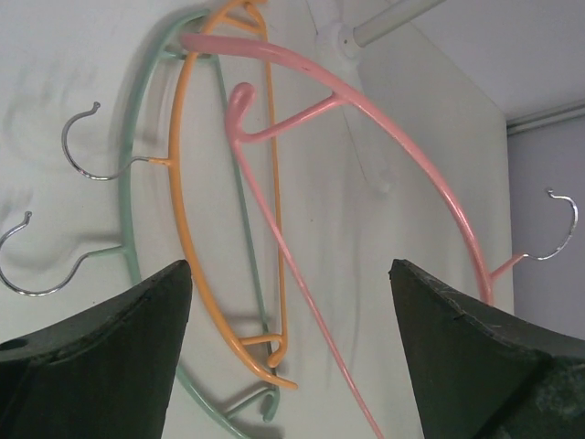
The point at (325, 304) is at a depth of 434 mm.
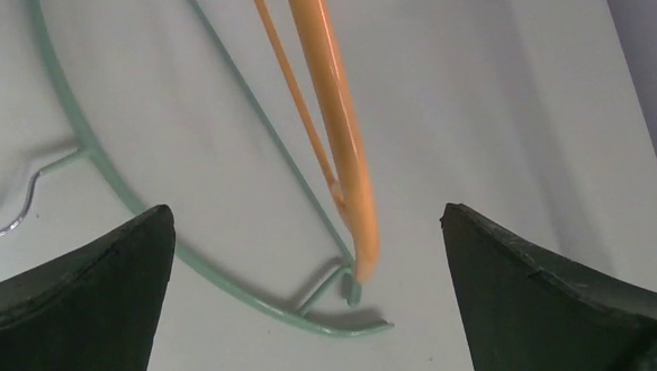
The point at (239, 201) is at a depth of 322 mm.
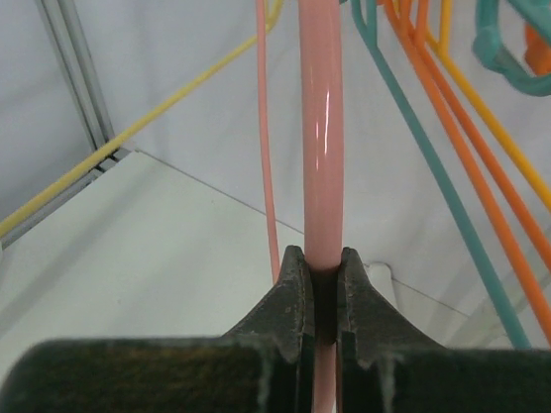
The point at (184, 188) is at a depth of 688 mm.
